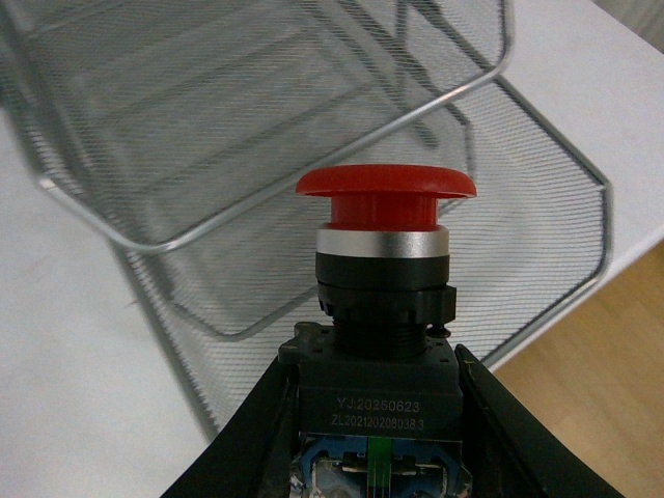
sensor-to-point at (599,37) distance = 16.6 inches
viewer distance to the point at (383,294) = 3.3 inches
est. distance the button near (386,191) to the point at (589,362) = 45.9 inches
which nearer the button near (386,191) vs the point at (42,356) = the button near (386,191)
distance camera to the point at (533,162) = 9.6 inches
